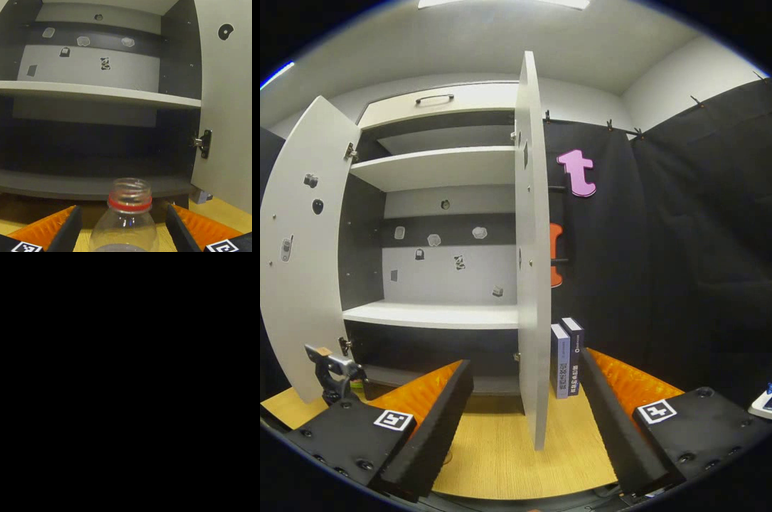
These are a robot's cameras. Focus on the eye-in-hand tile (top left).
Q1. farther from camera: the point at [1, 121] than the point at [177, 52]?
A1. No

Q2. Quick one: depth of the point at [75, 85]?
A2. Around 266 millimeters

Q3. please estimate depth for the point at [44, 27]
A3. Around 476 millimeters

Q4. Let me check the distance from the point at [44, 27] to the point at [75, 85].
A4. Around 443 millimeters

